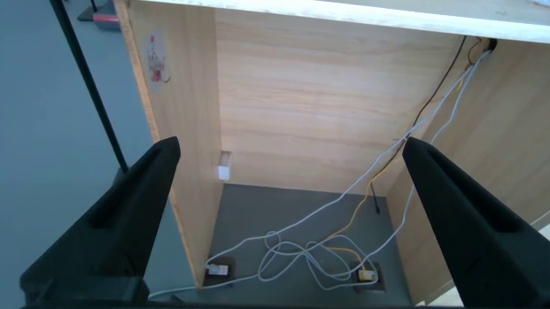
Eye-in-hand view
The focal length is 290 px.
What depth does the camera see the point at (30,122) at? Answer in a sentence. The distance from the camera to the point at (30,122) is 52.3 inches.
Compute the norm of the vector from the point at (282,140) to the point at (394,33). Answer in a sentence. The segment joining the point at (282,140) and the point at (394,33) has a length of 19.3 inches.
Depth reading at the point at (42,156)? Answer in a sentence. As far as I can tell, the point at (42,156) is 48.4 inches from the camera.
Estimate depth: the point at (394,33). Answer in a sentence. The z-distance from the camera to the point at (394,33) is 31.6 inches.
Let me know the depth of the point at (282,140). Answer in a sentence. In camera coordinates, the point at (282,140) has a depth of 42.5 inches.
